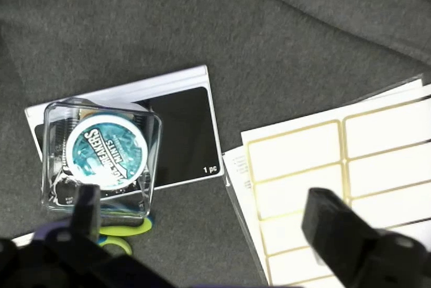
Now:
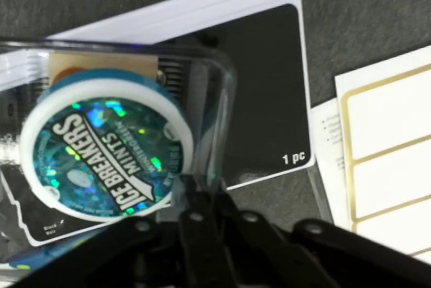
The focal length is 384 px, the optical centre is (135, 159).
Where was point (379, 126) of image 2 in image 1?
[271, 162]
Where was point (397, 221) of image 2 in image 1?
[290, 223]
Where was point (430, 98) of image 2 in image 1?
[301, 148]
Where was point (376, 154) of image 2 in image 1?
[271, 179]
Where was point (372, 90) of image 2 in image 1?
[264, 141]
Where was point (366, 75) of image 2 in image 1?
[260, 132]
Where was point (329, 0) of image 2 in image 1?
[235, 92]
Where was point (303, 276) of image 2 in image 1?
on the gripper
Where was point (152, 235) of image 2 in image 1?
on the gripper
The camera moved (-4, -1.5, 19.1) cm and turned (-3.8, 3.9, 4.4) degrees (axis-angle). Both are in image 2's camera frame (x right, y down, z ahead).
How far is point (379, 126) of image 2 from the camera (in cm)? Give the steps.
In image 1: (271, 162)
Lens distortion: small
Corrected for the turn = (271, 162) rotated by (3.8, -3.9, -4.4) degrees = (241, 127)
Parallax in x = 241 − 379 = -138 px
Pixels from centre = 241 − 135 = 106 px
Depth = (focal length × move right − pixels from centre × move ahead) ÷ parallax = (384 × (-4) − 106 × 19.1) ÷ (-138) = (-1536 − 2024.6) ÷ (-138) = -3560.6 ÷ (-138) = 25.8 cm
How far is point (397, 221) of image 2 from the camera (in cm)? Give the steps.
In image 1: (290, 223)
Lens distortion: small
Corrected for the turn = (290, 223) rotated by (3.8, -3.9, -4.4) degrees = (263, 185)
Parallax in x = 263 − 397 = -134 px
Pixels from centre = 263 − 135 = 128 px
Depth = (focal length × move right − pixels from centre × move ahead) ÷ parallax = (384 × (-4) − 128 × 19.1) ÷ (-134) = (-1536 − 2444.8) ÷ (-134) = -3980.8 ÷ (-134) = 29.7 cm
